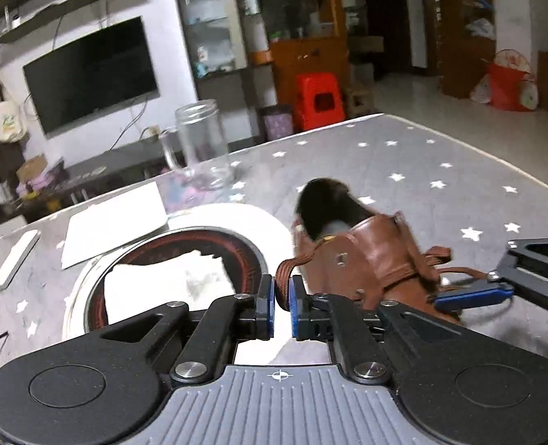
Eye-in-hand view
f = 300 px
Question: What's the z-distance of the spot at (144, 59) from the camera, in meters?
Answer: 1.79 m

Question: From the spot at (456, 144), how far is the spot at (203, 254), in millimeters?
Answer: 468 mm

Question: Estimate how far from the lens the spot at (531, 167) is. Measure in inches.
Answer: 57 in

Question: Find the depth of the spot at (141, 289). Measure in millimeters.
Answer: 289 mm

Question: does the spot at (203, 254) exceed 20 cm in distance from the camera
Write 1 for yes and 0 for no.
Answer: 1

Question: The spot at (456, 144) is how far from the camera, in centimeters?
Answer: 47 cm

